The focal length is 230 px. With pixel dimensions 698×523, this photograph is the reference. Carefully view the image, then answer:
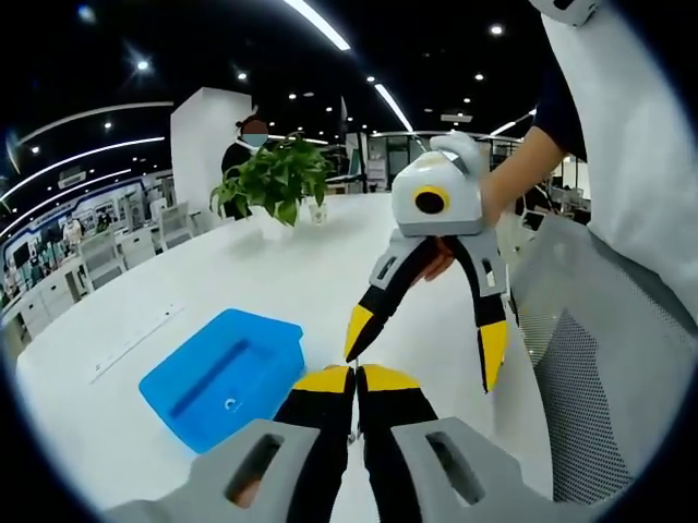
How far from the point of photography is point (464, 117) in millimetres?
4362

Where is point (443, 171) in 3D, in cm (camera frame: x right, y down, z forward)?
(6.5, -6.6, 15.0)

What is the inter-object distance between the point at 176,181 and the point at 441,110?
5.560 meters

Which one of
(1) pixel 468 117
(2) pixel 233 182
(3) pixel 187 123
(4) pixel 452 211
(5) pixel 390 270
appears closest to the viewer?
(4) pixel 452 211

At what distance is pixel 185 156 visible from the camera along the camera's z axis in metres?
2.340

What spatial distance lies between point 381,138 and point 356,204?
4602mm

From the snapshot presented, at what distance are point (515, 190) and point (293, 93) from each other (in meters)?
4.477

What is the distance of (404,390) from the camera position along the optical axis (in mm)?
78

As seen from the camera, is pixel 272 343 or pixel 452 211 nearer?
pixel 452 211

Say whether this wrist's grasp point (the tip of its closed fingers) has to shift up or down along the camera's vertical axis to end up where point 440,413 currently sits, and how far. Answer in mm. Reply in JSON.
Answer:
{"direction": "down", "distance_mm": 81}

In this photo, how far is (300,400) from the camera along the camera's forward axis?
72 mm

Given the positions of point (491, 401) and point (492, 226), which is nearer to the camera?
point (491, 401)

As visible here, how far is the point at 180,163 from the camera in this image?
2417 mm

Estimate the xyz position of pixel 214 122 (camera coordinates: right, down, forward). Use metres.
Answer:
(-1.886, -1.888, 2.261)

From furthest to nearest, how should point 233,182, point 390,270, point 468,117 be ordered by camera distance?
point 468,117, point 233,182, point 390,270

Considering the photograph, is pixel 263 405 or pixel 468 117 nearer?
pixel 263 405

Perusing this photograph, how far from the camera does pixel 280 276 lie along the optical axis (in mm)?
470

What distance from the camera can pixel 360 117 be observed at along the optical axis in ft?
14.876

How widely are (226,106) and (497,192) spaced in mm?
3657

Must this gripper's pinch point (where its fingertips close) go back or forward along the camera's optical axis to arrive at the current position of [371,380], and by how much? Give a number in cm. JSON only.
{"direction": "back", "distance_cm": 2.5}

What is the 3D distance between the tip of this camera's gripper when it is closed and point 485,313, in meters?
0.097

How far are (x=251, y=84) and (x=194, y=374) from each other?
4127 millimetres

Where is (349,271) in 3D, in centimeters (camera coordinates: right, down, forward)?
(-0.9, 2.0, 46.9)

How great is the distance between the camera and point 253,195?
0.588m

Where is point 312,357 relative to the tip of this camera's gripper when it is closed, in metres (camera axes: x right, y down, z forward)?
(-0.053, 0.055, 0.137)

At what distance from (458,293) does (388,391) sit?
0.321 m

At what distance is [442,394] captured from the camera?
187 millimetres
